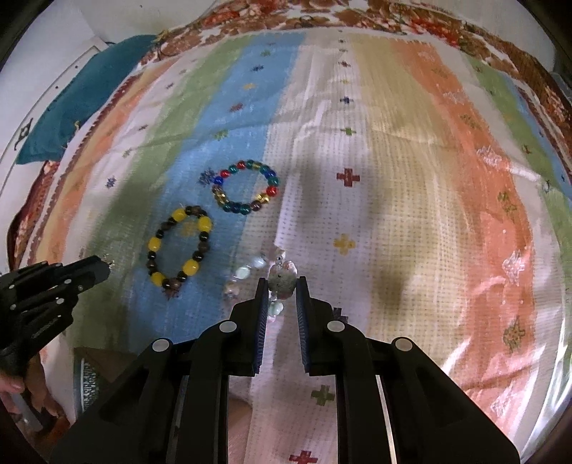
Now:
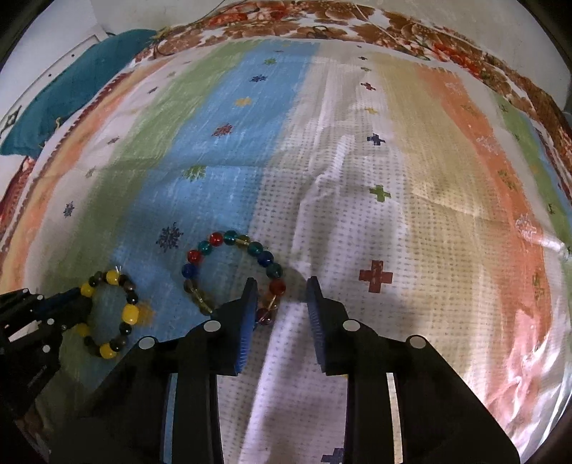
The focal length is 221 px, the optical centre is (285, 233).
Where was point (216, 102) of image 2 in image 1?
[227, 88]
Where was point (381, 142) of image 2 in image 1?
[350, 101]
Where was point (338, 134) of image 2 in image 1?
[319, 100]
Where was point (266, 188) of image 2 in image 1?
[271, 136]
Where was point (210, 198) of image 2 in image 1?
[233, 148]
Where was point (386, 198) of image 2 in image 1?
[353, 133]
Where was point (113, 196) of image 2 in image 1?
[155, 162]
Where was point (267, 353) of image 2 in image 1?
[278, 230]
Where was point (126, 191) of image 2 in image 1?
[166, 156]
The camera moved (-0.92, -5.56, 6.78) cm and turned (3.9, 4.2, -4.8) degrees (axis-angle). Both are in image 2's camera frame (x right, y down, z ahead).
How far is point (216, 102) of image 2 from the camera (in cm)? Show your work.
In image 1: (227, 88)
Lens distortion: too large to triangulate
Estimated depth ≈ 21.8 cm
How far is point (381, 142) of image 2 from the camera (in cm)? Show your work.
In image 1: (350, 101)
Lens distortion: too large to triangulate
Estimated depth ≈ 16.5 cm
